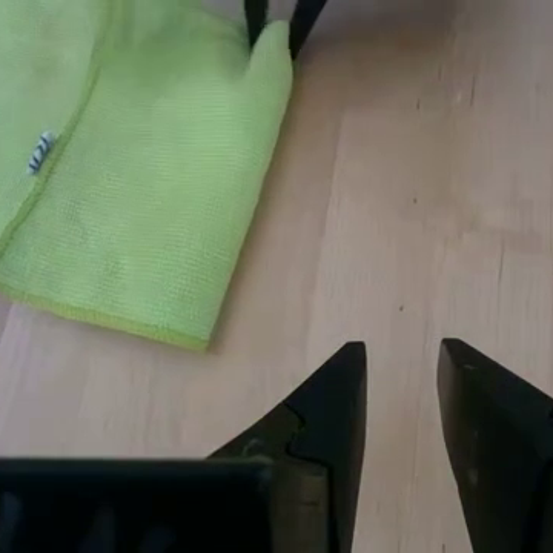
How far is the lime towel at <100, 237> from the end effector fingertips?
0.179 m
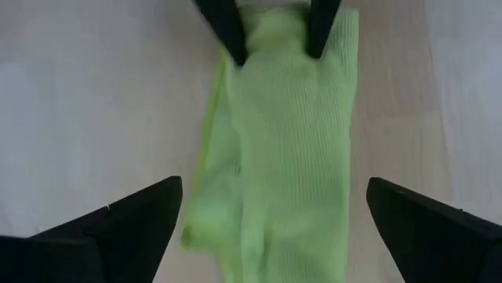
How far is the cloth at <267, 212> from the end effector fingertips?
0.031 m
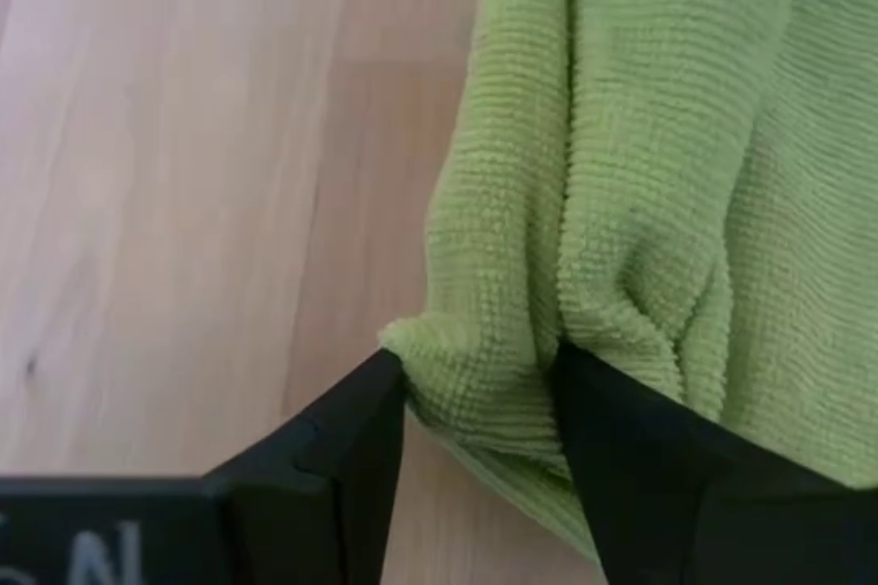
How far is the cloth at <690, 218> from the end effector fingertips?
0.057 m
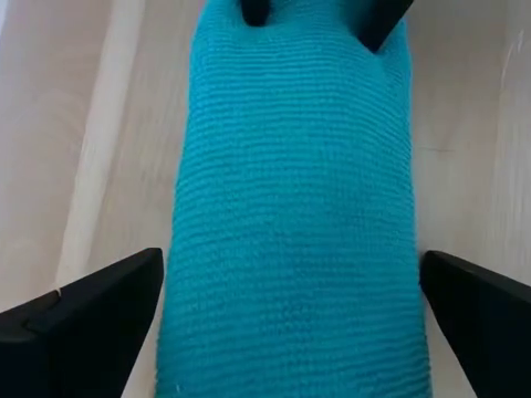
How far is the teal towel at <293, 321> from the end effector fingertips?
0.028 m
